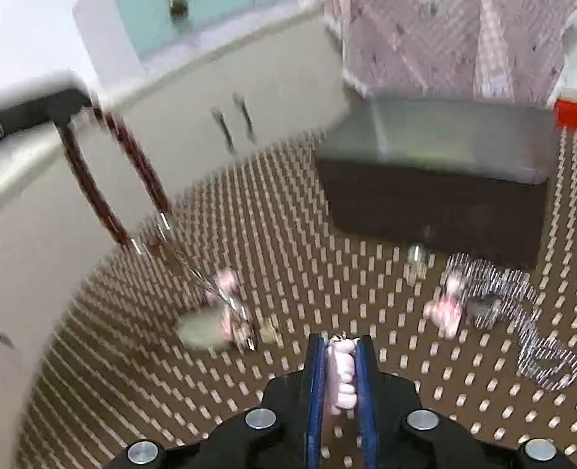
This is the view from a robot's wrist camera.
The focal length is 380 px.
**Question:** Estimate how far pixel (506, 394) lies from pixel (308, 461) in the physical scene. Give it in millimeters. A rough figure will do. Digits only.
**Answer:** 129

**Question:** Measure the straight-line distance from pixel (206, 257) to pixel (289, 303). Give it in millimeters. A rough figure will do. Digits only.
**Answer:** 94

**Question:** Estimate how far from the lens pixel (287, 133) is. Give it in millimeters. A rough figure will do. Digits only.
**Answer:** 1015

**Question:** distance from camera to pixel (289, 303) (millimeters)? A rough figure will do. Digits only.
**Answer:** 235

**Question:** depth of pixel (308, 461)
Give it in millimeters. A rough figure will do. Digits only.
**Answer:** 67

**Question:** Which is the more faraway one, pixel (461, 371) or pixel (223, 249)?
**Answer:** pixel (223, 249)

